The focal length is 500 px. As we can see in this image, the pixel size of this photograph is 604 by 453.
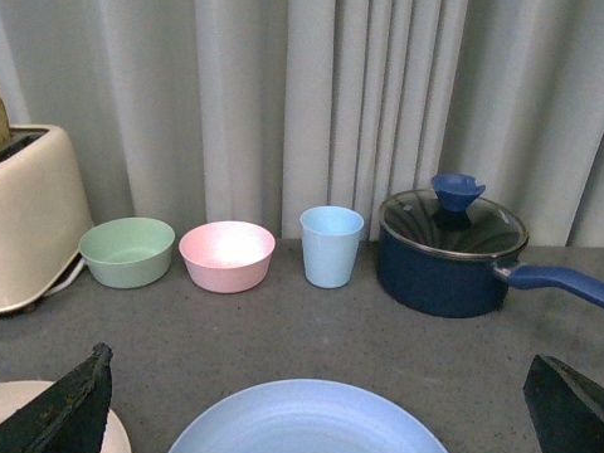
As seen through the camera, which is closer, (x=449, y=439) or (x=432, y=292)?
(x=449, y=439)

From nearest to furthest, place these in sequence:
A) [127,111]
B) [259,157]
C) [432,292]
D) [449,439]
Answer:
[449,439] < [432,292] < [127,111] < [259,157]

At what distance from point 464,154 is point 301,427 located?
452mm

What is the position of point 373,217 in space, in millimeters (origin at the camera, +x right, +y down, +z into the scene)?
(99, -13, 712)

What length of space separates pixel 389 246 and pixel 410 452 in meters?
0.248

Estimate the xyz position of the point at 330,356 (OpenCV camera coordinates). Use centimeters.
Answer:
(2.9, 13.3, 50.6)

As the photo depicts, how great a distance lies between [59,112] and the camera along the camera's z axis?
651 mm

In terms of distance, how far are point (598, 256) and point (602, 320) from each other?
6.99 inches

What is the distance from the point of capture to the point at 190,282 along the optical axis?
0.610 metres

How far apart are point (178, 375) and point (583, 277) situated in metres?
0.398

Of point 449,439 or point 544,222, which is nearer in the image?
point 449,439

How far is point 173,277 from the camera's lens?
617 millimetres

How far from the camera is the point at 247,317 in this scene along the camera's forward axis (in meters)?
0.554

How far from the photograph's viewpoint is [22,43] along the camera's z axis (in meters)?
0.591

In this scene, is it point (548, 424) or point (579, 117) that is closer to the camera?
point (548, 424)

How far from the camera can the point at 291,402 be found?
428 millimetres

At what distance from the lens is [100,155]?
0.697 meters

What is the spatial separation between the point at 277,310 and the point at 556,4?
47.1cm

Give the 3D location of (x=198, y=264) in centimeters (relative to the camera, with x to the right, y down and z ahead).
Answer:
(-12.0, 4.4, 57.2)

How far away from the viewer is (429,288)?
1.837ft

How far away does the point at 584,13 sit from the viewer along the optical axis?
61.7 centimetres

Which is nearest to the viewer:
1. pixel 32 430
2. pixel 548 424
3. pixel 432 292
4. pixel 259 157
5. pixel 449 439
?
pixel 32 430

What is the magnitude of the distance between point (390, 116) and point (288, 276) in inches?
9.29
